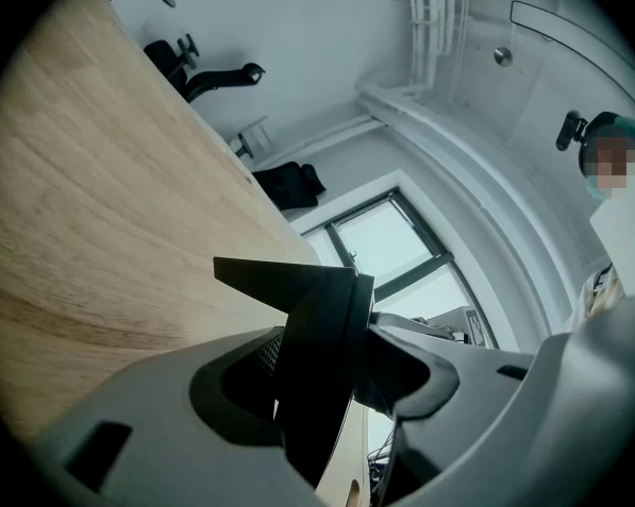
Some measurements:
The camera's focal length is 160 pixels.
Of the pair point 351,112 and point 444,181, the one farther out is point 351,112.
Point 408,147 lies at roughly 4.5 ft from the camera.
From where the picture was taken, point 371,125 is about 4.7 ft away.
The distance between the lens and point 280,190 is 4.3 ft.
